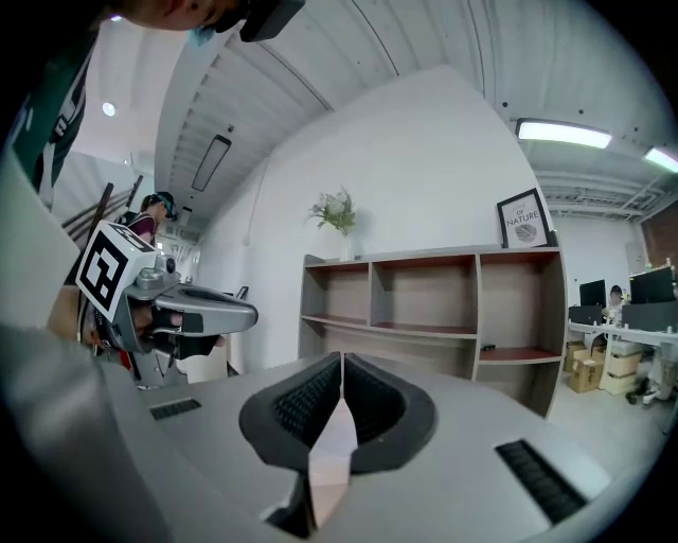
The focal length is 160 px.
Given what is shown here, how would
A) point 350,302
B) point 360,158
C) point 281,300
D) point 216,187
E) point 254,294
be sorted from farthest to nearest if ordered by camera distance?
point 216,187, point 254,294, point 281,300, point 360,158, point 350,302

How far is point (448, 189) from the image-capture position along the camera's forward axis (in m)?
0.526

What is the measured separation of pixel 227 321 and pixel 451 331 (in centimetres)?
50.7

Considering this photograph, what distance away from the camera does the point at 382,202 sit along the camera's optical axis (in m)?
0.687

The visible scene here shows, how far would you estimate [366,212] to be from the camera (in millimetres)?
732

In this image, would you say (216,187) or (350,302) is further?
(216,187)

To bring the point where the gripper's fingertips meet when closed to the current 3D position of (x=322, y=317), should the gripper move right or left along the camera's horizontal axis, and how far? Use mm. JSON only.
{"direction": "left", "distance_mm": 65}

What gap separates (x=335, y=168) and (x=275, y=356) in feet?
4.164

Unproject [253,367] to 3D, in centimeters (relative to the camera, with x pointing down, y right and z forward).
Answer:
(73.1, -67.6, 107.0)

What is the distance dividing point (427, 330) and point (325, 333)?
0.470 metres

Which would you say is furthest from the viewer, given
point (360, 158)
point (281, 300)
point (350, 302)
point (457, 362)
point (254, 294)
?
point (254, 294)

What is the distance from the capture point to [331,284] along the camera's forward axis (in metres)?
0.773

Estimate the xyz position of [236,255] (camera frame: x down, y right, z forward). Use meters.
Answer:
(-0.212, -1.136, 1.589)

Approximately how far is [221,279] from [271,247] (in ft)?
3.931

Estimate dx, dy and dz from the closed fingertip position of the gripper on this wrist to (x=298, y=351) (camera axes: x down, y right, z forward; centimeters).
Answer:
(28.4, -17.4, 54.3)

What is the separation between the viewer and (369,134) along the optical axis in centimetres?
80.6

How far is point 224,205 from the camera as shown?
8.379 feet

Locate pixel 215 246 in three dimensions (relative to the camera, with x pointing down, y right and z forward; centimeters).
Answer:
(-46.6, -209.0, 229.1)

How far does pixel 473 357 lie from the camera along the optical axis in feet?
1.074

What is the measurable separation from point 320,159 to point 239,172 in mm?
1964

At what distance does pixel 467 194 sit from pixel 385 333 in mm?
626

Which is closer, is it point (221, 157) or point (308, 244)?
point (308, 244)

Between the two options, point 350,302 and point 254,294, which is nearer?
point 350,302

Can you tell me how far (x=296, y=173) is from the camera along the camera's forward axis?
3.861 feet

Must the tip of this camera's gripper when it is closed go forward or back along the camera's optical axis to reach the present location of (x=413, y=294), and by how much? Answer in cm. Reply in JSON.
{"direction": "forward", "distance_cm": 44.5}

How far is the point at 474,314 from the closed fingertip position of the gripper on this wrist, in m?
0.476

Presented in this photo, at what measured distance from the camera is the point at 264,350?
3.343 ft
